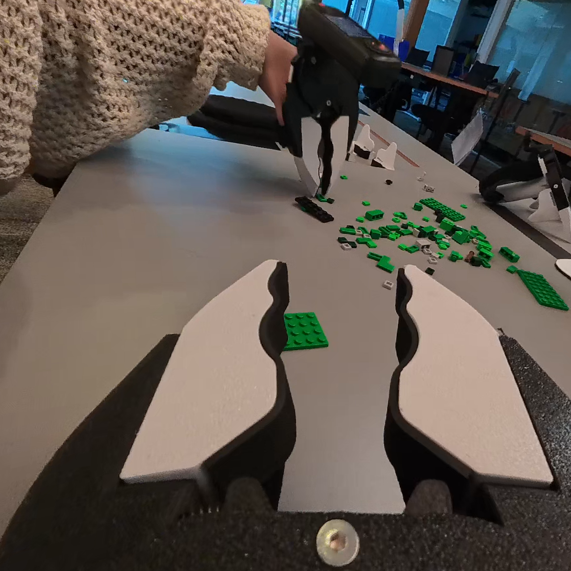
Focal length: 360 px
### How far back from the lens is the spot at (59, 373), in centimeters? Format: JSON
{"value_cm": 19.6}

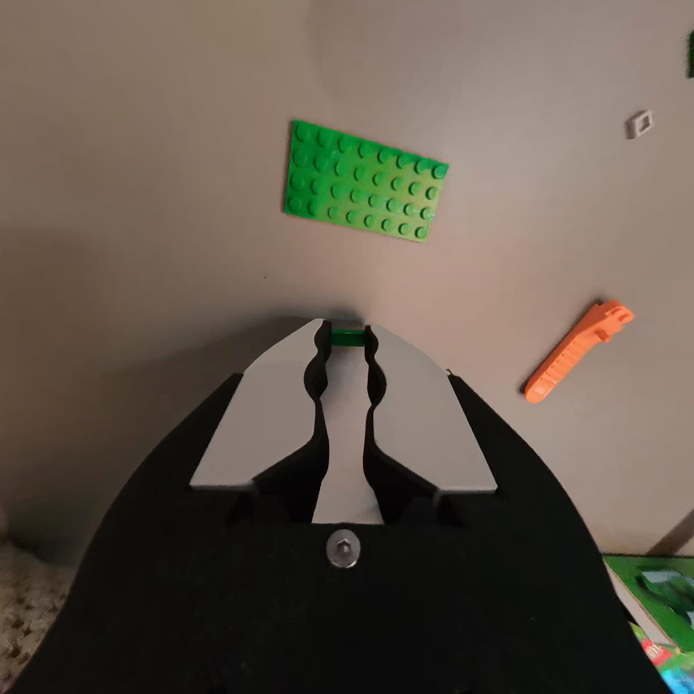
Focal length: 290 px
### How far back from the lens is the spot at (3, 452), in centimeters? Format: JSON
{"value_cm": 14.8}

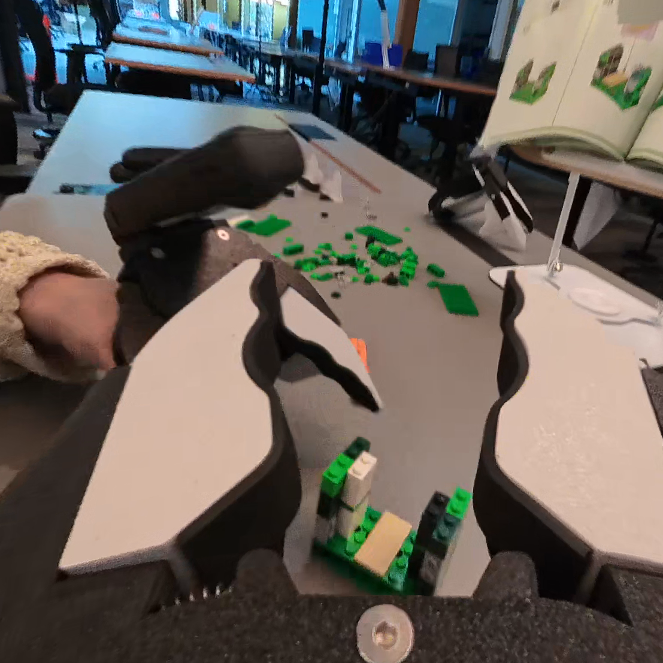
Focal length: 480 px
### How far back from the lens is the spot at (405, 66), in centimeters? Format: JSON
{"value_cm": 435.1}

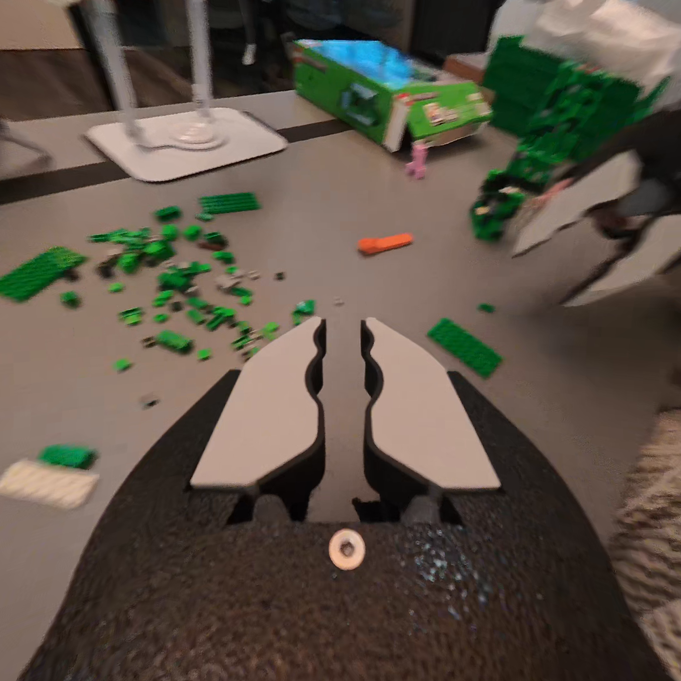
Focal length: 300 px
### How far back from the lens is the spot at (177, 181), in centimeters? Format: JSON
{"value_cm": 37.4}

